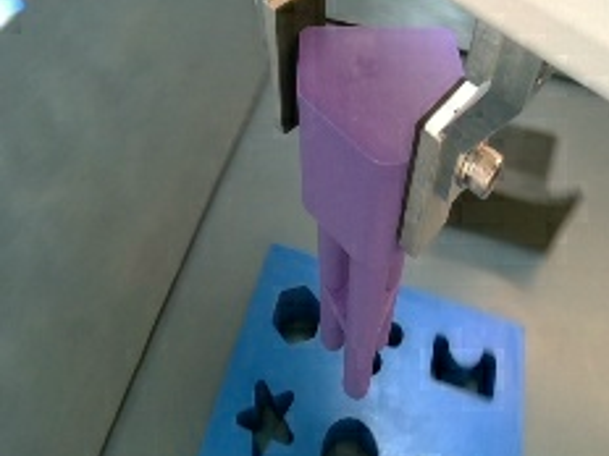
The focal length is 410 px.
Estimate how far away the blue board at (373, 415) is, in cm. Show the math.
Physical size ~ 23.5 cm
Edges: (214, 412), (521, 418)
Size in pixels = sqrt((521 - 214)**2 + (418 - 412)**2) = 307 px
Depth = focal length * physical size / size in pixels = 410 * 23.5 / 307 = 31.4 cm
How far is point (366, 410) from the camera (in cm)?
31.6
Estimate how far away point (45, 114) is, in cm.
32.4
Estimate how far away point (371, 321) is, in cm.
19.2
